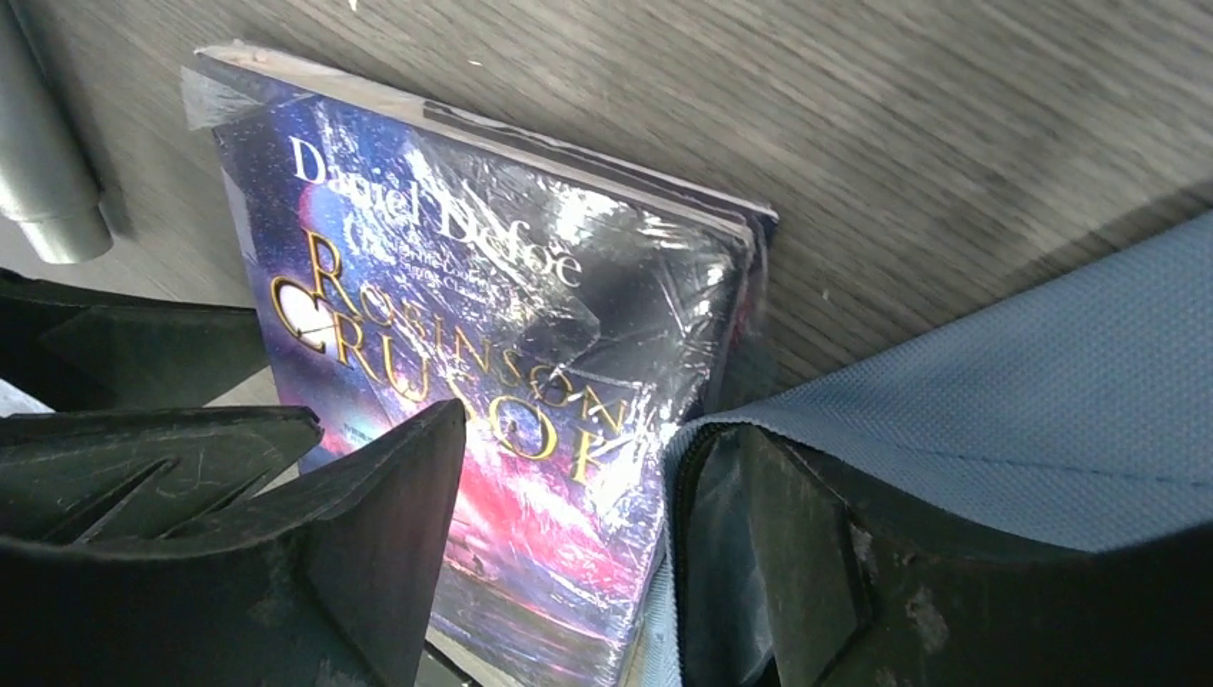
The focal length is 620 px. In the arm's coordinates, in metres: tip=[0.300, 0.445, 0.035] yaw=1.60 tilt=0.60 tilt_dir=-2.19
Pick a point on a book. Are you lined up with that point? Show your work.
Book: pixel (494, 271)
Going straight down, the gripper lands at: (597, 415)
Offset right in the image ≈ -0.025 m
Offset up in the image ≈ 0.034 m
Image right, in the arm's axes = (cos(yaw), sin(yaw)) = (cos(1.60), sin(1.60)) = (-0.029, 1.000)
Image up, in the arm's axes = (-sin(yaw), cos(yaw)) = (-1.000, -0.029)
Move = offset right × image right + offset up × image up = -0.025 × (-0.029, 1.000) + 0.034 × (-1.000, -0.029) = (-0.033, -0.026) m
New position = tip + move = (0.300, 0.445) + (-0.033, -0.026) = (0.267, 0.419) m
Distance to move = √((-0.033)² + (-0.026)²) = 0.042 m
Lined up (within 0.02 m)? 0.042 ≥ 0.02, so no
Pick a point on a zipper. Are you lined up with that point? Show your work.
Zipper: pixel (710, 432)
Going straight down, the gripper lands at: (597, 415)
Offset right in the image ≈ 0.027 m
Offset up in the image ≈ 0.003 m
Image right, in the arm's axes = (cos(yaw), sin(yaw)) = (cos(1.60), sin(1.60)) = (-0.029, 1.000)
Image up, in the arm's axes = (-sin(yaw), cos(yaw)) = (-1.000, -0.029)
Move = offset right × image right + offset up × image up = 0.027 × (-0.029, 1.000) + 0.003 × (-1.000, -0.029) = (-0.004, 0.027) m
New position = tip + move = (0.300, 0.445) + (-0.004, 0.027) = (0.296, 0.472) m
Distance to move = √((-0.004)² + 0.027²) = 0.027 m
Lined up (within 0.02 m)? 0.027 ≥ 0.02, so no
